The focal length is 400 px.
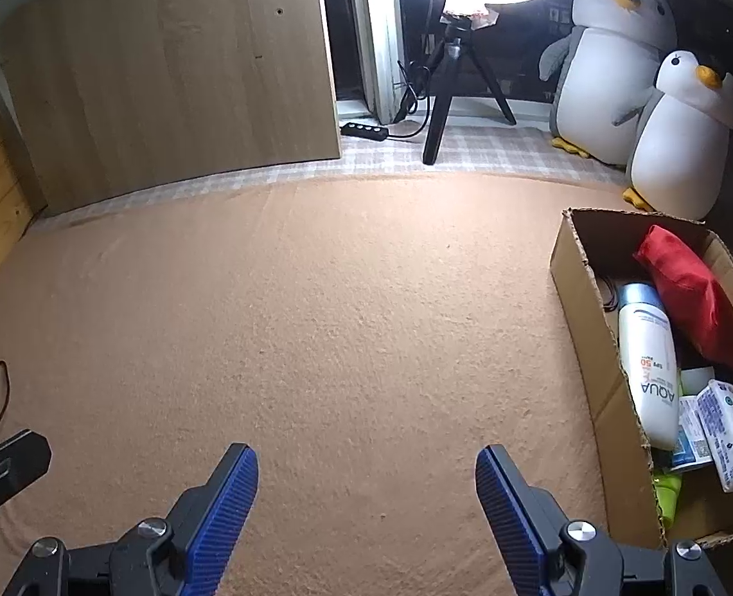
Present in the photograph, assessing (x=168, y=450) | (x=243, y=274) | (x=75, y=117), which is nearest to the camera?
(x=168, y=450)

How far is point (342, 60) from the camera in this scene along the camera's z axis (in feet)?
1.674

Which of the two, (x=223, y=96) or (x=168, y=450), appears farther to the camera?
(x=223, y=96)

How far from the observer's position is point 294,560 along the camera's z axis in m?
0.199

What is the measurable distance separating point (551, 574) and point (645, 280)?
0.339 metres

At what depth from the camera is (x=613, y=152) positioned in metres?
0.425

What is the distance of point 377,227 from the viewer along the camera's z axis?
38.3 cm

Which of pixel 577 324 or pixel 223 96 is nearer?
pixel 577 324

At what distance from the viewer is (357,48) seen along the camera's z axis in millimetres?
481

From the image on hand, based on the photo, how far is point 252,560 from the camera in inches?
7.87

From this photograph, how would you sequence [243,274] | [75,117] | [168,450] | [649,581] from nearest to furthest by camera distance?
[649,581]
[168,450]
[243,274]
[75,117]

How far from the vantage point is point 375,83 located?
49.4 cm

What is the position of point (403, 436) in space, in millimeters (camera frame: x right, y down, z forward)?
(25, 90, 247)

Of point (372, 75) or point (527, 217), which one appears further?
point (372, 75)

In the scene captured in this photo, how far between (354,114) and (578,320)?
1.457ft

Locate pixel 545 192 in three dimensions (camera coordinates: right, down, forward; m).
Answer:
(0.201, -0.123, 0.404)

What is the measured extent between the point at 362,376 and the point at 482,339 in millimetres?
94

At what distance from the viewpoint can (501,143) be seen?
490 millimetres

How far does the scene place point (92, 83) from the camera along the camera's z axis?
1.272 ft

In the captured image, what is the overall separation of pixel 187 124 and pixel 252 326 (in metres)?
0.315

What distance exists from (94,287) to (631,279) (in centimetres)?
56.8

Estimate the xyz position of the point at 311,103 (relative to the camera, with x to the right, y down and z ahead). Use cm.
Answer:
(-6.5, -23.5, 43.2)

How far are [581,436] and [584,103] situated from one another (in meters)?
0.412
